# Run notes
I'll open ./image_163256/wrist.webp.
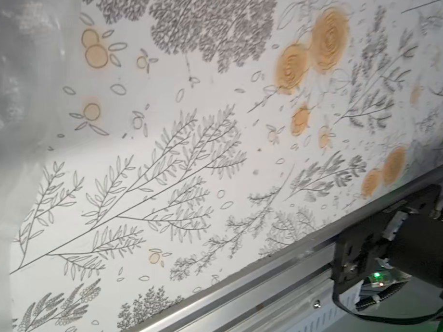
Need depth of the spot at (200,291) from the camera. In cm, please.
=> 24.0
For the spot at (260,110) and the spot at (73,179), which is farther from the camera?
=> spot at (260,110)
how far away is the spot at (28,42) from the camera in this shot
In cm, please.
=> 13.0
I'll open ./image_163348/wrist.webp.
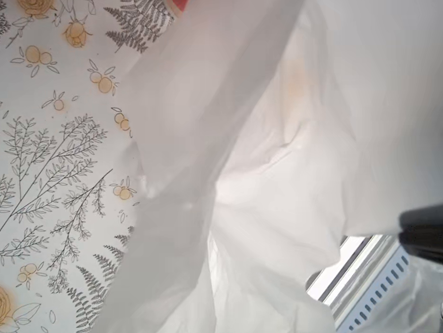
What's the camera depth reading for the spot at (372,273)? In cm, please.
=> 42.2
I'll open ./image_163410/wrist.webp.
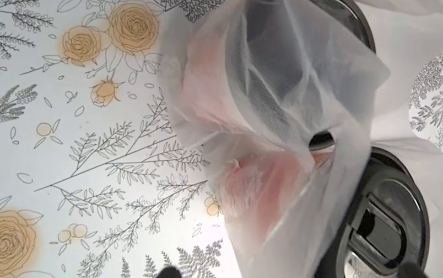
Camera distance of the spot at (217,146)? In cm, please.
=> 34.0
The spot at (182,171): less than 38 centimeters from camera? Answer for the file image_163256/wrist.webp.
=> yes
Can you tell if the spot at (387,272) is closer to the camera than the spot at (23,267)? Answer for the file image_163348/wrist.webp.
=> no
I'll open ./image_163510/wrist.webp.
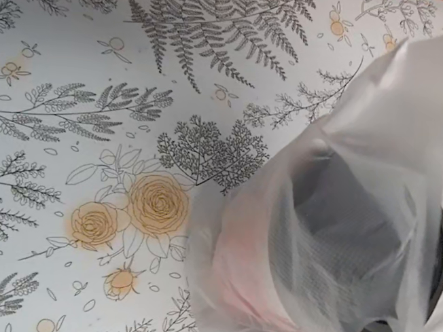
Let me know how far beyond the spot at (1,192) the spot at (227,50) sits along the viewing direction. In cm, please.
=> 5.9
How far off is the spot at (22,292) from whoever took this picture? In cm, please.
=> 30.5
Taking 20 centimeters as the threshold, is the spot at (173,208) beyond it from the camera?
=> yes
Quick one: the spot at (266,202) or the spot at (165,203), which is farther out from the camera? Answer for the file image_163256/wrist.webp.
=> spot at (266,202)
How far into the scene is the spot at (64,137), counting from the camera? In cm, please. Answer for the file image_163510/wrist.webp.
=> 33.0
